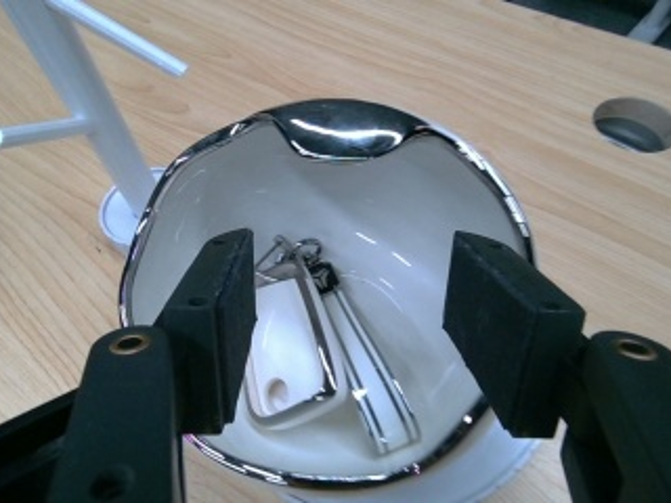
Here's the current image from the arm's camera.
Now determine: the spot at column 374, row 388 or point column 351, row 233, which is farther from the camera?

Point column 351, row 233.

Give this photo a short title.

Open gripper above a silver-rimmed bowl

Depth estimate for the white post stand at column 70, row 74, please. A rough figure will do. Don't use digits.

Eighteen centimetres.

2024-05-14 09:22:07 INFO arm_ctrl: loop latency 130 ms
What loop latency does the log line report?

The log line reports a loop latency of 130 ms.

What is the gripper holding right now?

Nothing, its jaws are open.

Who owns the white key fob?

Can't tell from the photo.

